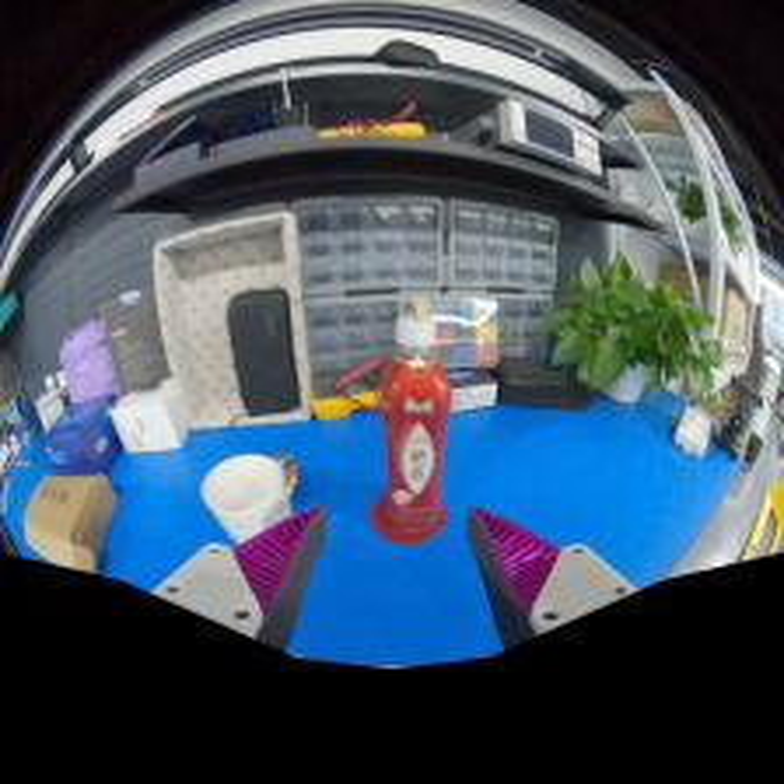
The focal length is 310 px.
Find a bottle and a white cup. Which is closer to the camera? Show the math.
Bottle: at (414, 407), depth ≈ 24.2 cm
White cup: at (250, 495), depth ≈ 31.3 cm
Compare the depths: 24.2 < 31.3
Answer: bottle
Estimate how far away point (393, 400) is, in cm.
24.5
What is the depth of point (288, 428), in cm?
50.9
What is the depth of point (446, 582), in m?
0.25
